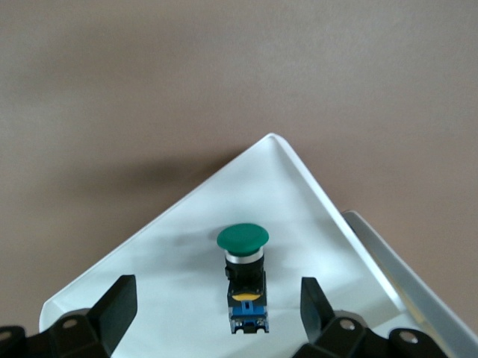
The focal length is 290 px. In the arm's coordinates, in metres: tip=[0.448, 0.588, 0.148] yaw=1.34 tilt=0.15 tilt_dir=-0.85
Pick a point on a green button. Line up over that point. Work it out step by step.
Green button: at (244, 269)
Where the gripper would land: (230, 248)
Error right in the picture ≈ 0.010 m
Error up in the picture ≈ -0.016 m
Picture right, in the arm's axes = (cos(yaw), sin(yaw)) = (cos(1.34), sin(1.34)) = (0.229, 0.973)
Picture up, in the arm's axes = (-sin(yaw), cos(yaw)) = (-0.973, 0.229)
Move = error right × picture right + error up × picture up = 0.010 × (0.229, 0.973) + (-0.016) × (-0.973, 0.229) = (0.018, 0.006) m
Goal = tip + move = (0.448, 0.588) + (0.018, 0.006) = (0.466, 0.594) m
Distance to move = √(0.018² + 0.006²) = 0.019 m
Lined up before the move (within 0.02 m)? 0.019 < 0.02, so yes
